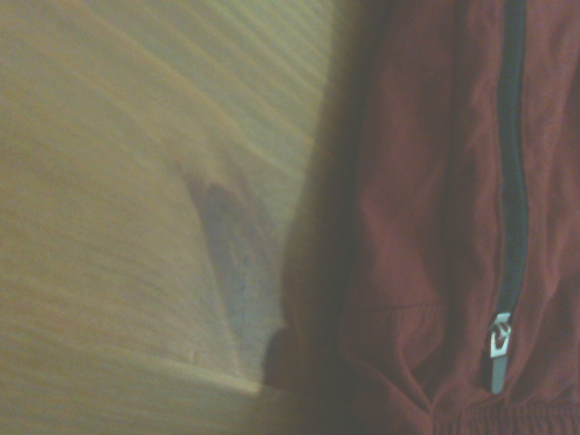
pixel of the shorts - x=408, y=227
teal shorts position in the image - Not in view.
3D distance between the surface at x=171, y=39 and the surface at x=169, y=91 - 0.4 inches.
